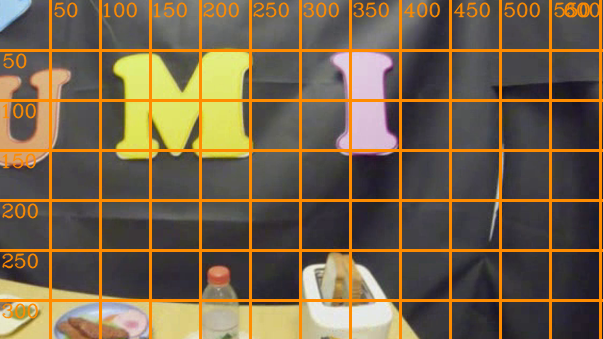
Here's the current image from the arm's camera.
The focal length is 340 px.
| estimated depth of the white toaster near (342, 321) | 409 mm. |
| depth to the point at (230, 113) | 832 mm. |
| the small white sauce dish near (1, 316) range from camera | 435 mm. |
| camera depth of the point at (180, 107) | 808 mm. |
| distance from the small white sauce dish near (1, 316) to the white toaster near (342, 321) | 679 mm. |
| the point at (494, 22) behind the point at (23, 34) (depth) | 169 mm. |
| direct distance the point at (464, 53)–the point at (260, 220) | 813 mm. |
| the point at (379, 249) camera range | 891 mm. |
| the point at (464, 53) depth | 888 mm. |
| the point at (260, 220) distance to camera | 842 mm. |
